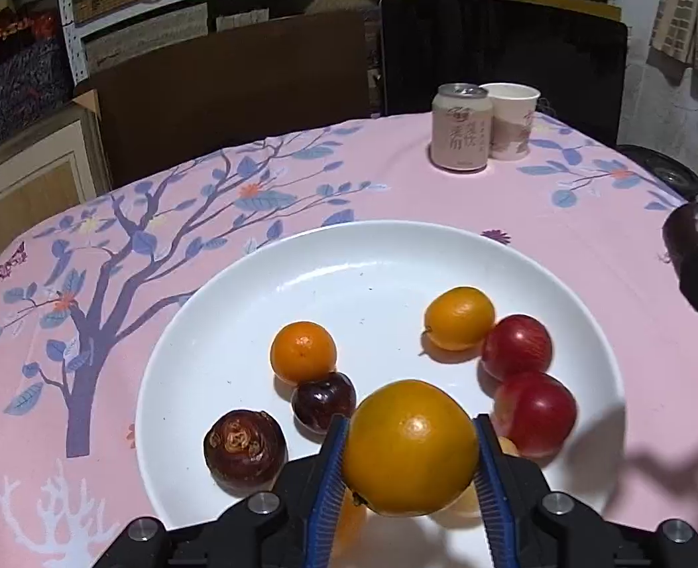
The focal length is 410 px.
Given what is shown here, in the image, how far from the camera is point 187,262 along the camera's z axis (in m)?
0.347

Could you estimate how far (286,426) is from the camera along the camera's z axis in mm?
208

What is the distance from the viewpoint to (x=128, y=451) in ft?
0.673

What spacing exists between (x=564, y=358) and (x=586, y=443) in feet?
0.187

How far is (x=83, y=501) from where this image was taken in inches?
7.17

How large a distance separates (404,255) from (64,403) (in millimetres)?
276

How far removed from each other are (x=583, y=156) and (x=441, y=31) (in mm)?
848

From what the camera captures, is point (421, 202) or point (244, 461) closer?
point (244, 461)

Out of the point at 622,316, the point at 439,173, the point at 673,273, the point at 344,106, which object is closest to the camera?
the point at 622,316

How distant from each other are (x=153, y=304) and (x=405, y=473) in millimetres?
275

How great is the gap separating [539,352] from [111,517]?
0.828 ft

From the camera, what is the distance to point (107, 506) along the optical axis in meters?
0.180

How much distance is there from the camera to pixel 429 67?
3.614 ft

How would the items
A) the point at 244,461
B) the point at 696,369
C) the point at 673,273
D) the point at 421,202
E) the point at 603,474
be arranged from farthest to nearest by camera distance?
the point at 421,202
the point at 673,273
the point at 696,369
the point at 244,461
the point at 603,474

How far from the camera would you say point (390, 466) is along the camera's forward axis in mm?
88

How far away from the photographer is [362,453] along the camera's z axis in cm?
9.3

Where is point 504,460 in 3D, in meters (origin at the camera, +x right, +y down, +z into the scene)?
(0.037, 0.042, 0.087)

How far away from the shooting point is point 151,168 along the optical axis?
112.4 centimetres

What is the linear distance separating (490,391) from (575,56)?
1.498m

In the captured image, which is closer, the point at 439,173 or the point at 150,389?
the point at 150,389

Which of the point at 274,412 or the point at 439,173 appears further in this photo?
the point at 439,173

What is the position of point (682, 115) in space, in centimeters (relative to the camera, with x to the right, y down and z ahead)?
(121.5, -69.4, 106.3)

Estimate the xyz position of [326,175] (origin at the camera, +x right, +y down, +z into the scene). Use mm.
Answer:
(-26, -118, 436)
